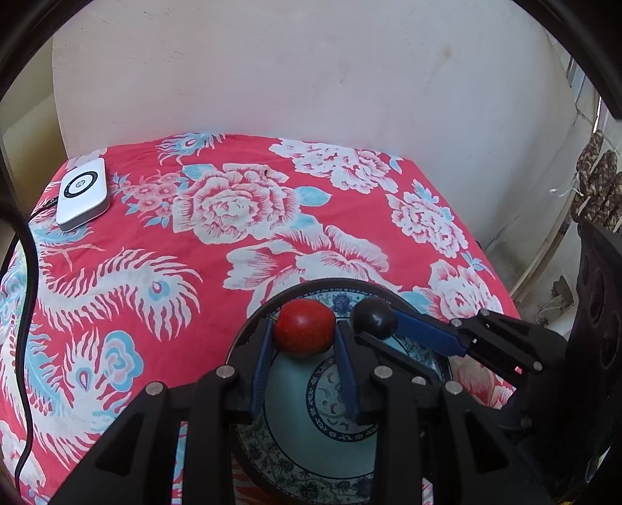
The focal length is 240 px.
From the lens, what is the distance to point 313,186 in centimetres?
23.7

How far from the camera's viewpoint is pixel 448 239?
25.3 cm

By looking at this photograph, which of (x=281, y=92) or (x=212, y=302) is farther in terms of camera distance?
(x=281, y=92)

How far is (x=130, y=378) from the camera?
0.098m

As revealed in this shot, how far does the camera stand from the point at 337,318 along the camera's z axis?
0.492 ft

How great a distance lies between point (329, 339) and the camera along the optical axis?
0.111 m

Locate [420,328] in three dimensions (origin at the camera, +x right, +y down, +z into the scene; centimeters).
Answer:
(7.2, 3.7, 12.6)

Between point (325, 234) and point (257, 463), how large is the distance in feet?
0.565

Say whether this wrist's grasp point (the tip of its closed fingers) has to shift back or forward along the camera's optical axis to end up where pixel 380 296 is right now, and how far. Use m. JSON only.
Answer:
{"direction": "forward", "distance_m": 0.027}

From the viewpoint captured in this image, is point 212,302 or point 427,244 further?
point 427,244

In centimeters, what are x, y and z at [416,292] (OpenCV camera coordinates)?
(10.0, 2.3, 18.6)

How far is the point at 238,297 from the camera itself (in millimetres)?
147

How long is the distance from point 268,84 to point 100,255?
25.0 centimetres

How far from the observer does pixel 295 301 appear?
0.117 metres

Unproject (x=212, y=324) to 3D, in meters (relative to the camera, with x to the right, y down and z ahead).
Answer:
(-0.052, 0.035, 0.133)

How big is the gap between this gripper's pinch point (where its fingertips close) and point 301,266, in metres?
0.055

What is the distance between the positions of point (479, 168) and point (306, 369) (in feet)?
1.931

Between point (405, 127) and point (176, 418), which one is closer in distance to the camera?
point (176, 418)

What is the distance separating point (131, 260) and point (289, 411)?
14.3 centimetres

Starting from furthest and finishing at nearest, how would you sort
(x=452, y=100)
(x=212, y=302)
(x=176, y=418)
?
(x=452, y=100), (x=212, y=302), (x=176, y=418)

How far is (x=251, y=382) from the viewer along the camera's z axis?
2.94 inches

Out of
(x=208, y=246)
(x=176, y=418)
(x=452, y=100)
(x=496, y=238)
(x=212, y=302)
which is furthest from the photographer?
(x=496, y=238)

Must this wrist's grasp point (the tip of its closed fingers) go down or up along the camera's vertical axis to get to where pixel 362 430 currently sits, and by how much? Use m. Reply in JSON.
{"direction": "down", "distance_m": 0.061}

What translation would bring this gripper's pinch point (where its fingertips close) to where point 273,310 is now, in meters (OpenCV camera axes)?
(-0.015, -0.010, 0.002)

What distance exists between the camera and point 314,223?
0.204 m

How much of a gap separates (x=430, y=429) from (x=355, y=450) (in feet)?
0.205

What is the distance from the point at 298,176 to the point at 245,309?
16.0 centimetres
